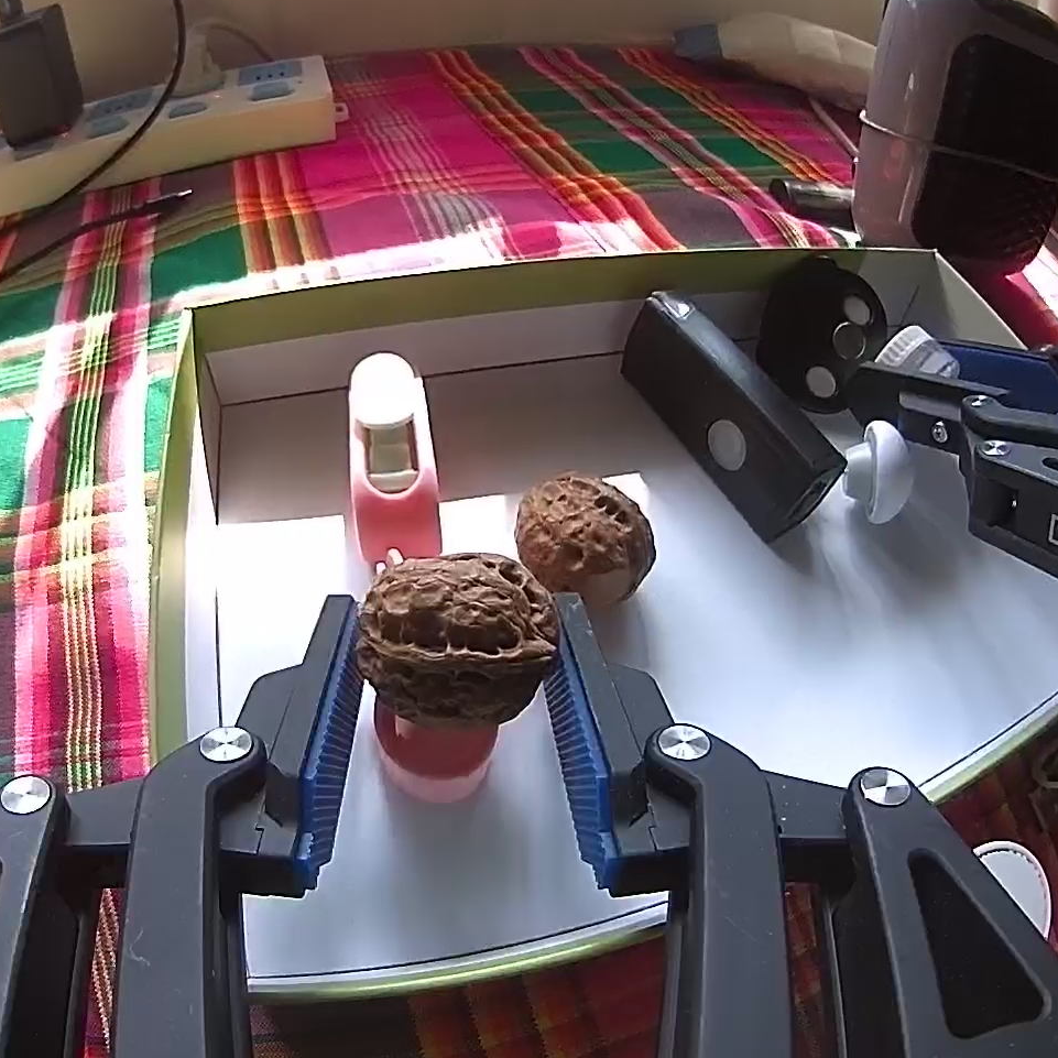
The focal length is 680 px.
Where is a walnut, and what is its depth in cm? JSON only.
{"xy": [460, 634], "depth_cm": 9.4}
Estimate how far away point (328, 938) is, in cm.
9.6
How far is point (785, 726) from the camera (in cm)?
12.3
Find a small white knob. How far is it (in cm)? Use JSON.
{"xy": [876, 475], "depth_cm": 14.1}
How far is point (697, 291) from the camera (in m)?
0.181
